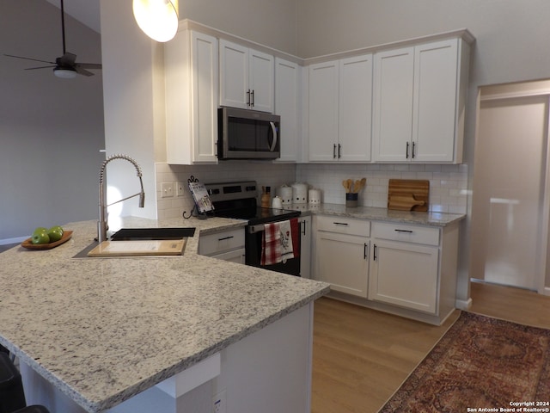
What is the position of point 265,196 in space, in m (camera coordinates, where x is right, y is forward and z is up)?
(-0.10, 3.96, 0.10)

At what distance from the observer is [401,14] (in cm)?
381

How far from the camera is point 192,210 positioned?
133 inches

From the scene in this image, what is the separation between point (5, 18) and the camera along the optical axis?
20.2ft

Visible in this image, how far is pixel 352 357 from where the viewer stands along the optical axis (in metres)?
2.73

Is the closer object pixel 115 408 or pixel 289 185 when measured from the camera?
pixel 115 408

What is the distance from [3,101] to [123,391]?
7148 mm

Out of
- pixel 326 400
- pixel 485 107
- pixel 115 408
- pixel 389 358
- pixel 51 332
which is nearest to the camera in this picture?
pixel 51 332

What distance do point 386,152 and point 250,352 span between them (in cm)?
279

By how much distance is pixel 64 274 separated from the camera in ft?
5.20

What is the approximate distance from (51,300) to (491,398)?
2.29 metres

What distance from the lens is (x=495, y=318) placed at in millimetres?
3383

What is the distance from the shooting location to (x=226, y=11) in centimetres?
379

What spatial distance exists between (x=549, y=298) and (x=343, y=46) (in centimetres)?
326

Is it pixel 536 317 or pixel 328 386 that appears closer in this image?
pixel 328 386

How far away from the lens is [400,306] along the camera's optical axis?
3.42 m

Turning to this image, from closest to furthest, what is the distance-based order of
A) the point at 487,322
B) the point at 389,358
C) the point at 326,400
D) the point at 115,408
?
the point at 115,408
the point at 326,400
the point at 389,358
the point at 487,322

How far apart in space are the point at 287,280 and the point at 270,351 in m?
0.29

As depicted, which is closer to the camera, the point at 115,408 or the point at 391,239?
the point at 115,408

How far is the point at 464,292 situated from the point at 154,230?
9.21 feet

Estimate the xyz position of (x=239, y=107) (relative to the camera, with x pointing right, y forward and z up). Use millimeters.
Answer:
(-303, 3375, 836)

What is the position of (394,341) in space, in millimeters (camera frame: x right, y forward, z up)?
(895, 2988, -1012)

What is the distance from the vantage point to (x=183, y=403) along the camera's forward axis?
99 cm
